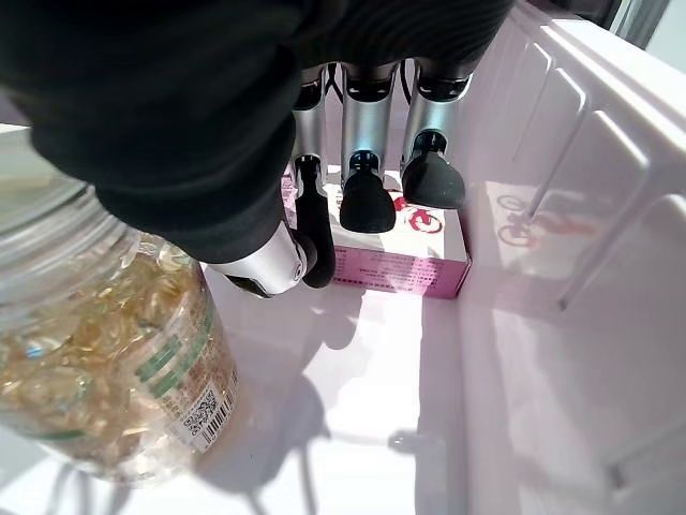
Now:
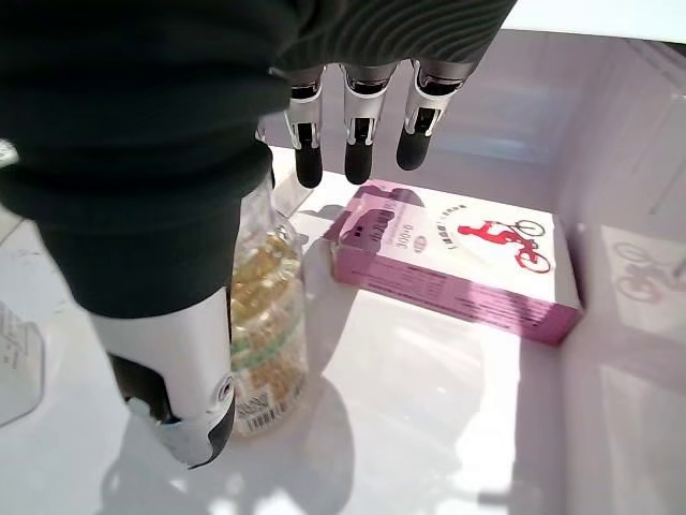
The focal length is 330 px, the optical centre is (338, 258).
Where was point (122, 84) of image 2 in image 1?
on the gripper
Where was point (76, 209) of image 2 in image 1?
on the gripper
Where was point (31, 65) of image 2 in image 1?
on the gripper
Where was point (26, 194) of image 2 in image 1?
on the gripper
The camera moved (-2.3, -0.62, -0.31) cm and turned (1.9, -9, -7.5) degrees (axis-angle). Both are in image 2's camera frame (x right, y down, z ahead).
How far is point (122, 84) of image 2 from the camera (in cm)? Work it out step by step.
Match in image 1: it moves with the camera, so can't triangulate
Estimated depth ≈ 3.9 cm
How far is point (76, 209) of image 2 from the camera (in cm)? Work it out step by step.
Match in image 1: it moves with the camera, so can't triangulate
Estimated depth ≈ 4.3 cm
